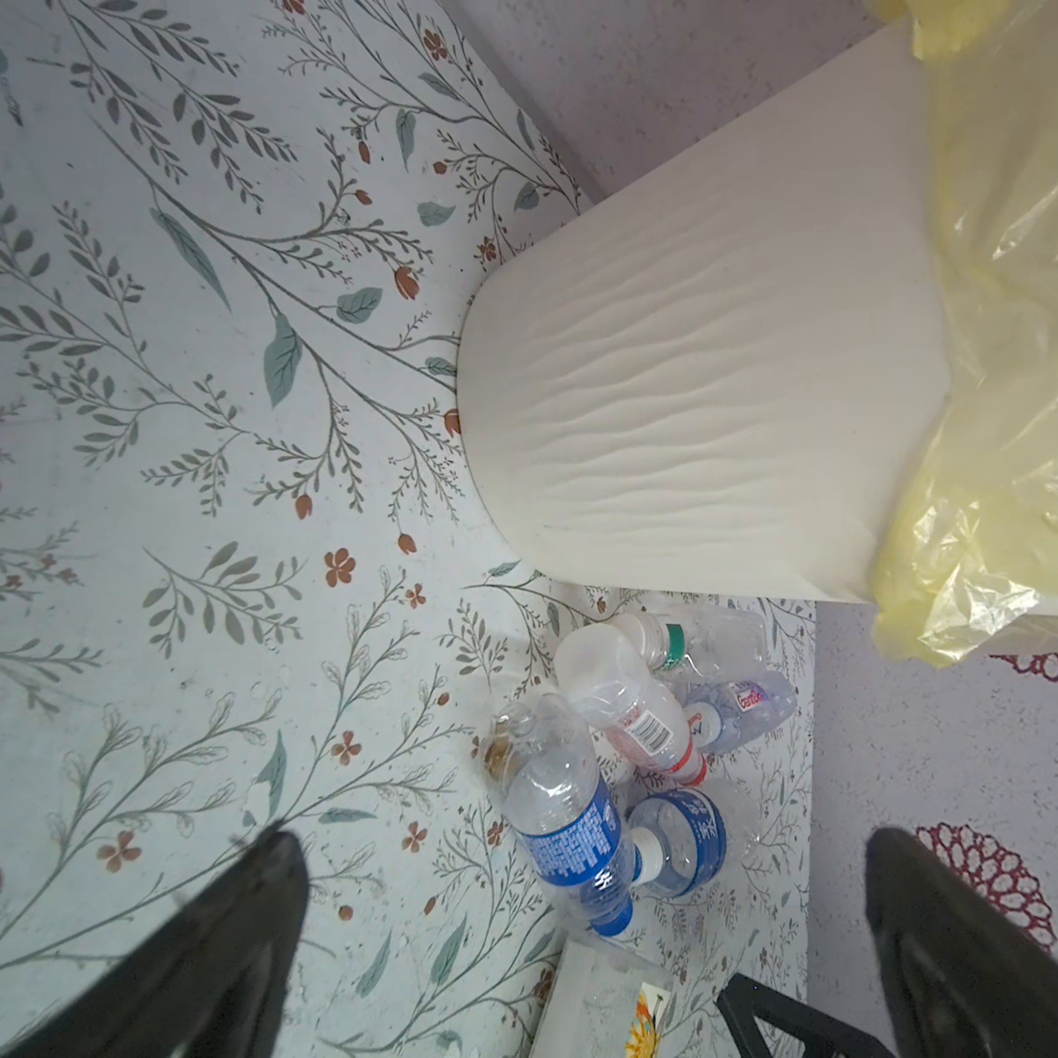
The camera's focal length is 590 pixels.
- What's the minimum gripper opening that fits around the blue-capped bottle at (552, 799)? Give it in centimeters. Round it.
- 5 cm.
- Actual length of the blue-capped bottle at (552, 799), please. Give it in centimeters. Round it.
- 15 cm.
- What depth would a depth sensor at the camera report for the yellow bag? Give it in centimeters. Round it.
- 18 cm.
